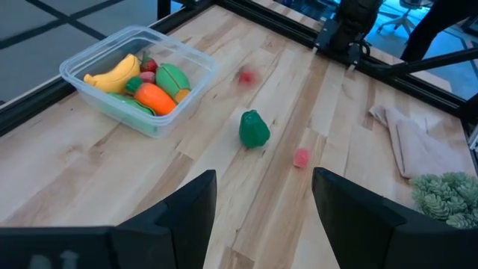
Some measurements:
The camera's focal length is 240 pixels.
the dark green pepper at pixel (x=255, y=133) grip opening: 0.043 m.
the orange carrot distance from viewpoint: 0.365 m.
